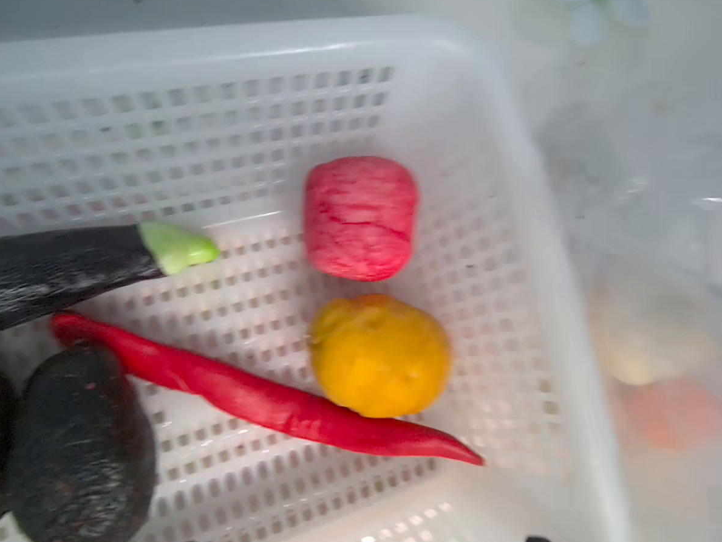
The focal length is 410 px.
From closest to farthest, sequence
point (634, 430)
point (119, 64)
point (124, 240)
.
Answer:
1. point (119, 64)
2. point (124, 240)
3. point (634, 430)

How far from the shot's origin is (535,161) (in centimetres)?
19.2

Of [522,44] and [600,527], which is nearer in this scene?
[600,527]

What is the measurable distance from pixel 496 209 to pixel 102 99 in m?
0.170

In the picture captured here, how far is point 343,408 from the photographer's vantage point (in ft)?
0.786

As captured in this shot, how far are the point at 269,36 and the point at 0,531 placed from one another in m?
0.263

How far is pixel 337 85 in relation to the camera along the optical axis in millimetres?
201

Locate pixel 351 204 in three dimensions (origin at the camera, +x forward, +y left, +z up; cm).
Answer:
(21.2, 0.5, 3.0)

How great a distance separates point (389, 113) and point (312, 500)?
21.7cm

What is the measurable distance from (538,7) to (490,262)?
10.14 inches

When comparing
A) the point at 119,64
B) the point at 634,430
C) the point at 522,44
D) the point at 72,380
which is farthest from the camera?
the point at 522,44

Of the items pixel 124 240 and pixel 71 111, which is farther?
pixel 124 240

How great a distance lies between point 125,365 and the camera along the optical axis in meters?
0.216

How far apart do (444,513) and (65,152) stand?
0.269 metres

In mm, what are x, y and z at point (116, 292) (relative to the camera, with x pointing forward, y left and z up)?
(232, 139, -12)

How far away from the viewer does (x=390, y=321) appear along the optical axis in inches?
8.33

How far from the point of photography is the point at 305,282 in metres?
0.263

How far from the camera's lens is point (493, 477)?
0.227m

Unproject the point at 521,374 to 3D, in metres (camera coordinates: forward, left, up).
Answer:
(0.195, -0.079, -0.048)

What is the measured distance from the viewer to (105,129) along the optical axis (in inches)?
6.95

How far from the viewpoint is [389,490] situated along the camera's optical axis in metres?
0.256

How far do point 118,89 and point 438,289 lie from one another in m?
0.176

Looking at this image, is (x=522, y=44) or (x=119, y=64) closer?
(x=119, y=64)
